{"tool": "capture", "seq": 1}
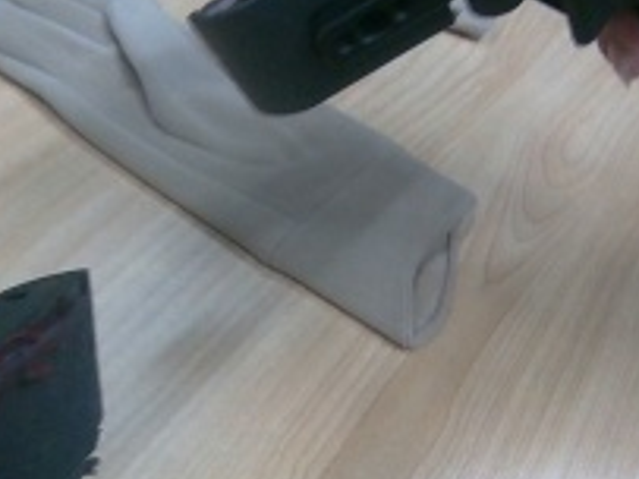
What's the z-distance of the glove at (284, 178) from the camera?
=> 25.7 cm, roughly.
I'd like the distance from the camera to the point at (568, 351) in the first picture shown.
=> Around 24.4 cm.
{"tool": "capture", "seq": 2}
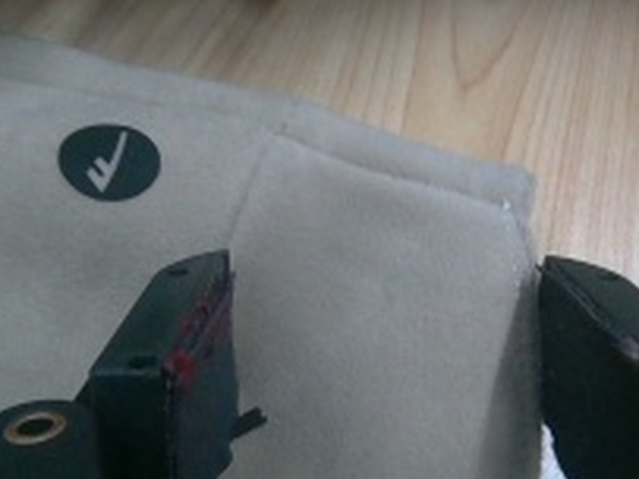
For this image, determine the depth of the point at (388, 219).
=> Close to 11.1 cm.
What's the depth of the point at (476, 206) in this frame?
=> Somewhere near 11.5 cm.
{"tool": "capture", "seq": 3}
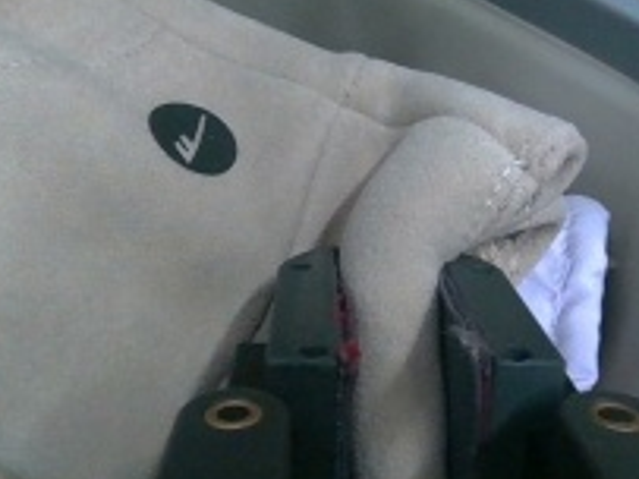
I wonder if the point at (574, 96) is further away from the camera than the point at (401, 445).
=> Yes
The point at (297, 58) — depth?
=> Maybe 15.7 cm.
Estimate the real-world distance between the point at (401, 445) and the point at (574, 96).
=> That's roughly 7.1 cm.
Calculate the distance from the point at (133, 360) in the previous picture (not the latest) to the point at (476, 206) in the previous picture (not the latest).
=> approx 6.8 cm
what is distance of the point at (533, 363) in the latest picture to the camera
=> Around 7.3 cm.
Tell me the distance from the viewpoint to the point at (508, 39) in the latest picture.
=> Looks like 12.2 cm.
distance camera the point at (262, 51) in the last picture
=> Roughly 16.1 cm from the viewpoint.
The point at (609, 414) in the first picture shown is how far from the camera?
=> Roughly 22.8 cm from the viewpoint.
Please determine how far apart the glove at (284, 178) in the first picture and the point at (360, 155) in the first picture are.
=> They're about 3.7 cm apart.
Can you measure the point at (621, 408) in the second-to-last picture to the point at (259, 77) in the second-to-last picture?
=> Looks like 11.0 cm.
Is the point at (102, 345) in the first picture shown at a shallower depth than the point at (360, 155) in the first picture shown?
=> Yes
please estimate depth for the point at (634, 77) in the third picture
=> It's 11.6 cm away.
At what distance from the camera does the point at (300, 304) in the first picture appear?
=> Its depth is about 23.2 cm.
